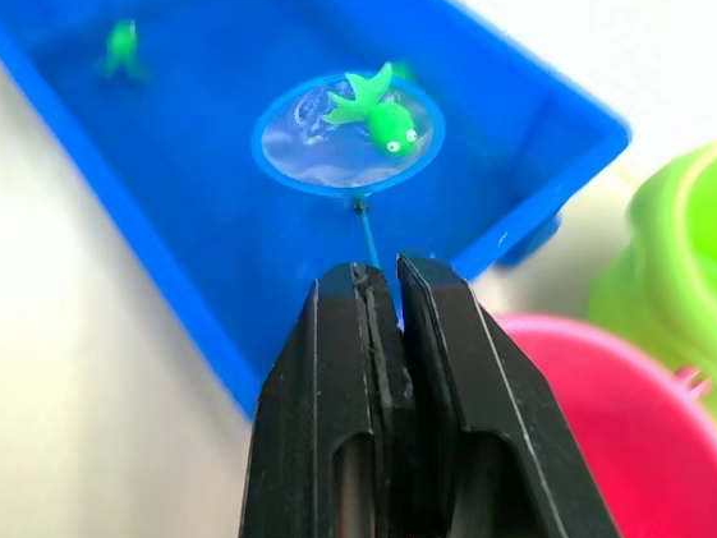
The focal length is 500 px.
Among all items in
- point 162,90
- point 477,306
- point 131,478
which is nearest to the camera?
point 477,306

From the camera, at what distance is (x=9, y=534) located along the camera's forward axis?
18.3 cm

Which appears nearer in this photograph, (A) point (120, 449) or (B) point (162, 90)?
(A) point (120, 449)

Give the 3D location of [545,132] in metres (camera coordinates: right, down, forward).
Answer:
(0.086, -0.063, 0.231)

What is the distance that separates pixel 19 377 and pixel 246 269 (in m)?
0.11

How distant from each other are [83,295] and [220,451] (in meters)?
0.10

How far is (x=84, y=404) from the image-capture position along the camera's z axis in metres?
0.21

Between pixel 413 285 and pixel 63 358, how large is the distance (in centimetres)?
19.9

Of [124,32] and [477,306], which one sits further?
[124,32]

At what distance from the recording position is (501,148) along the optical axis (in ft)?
0.81

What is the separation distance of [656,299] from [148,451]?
7.78 inches

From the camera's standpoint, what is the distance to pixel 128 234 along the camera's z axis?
18.7cm

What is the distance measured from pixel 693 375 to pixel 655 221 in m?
0.05

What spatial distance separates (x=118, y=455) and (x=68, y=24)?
244 mm

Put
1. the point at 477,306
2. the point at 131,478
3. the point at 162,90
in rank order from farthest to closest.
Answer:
the point at 162,90
the point at 131,478
the point at 477,306

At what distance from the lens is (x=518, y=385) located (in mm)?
62

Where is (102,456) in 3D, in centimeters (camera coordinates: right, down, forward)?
(-10.2, 7.5, 19.8)

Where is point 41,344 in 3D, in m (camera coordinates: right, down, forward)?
(-0.141, 0.034, 0.218)

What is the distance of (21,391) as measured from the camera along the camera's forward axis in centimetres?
20.8

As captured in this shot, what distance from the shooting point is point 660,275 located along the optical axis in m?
0.17

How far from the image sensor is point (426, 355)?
2.60 inches

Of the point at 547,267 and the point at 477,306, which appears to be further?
the point at 547,267

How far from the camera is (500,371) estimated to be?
0.06m
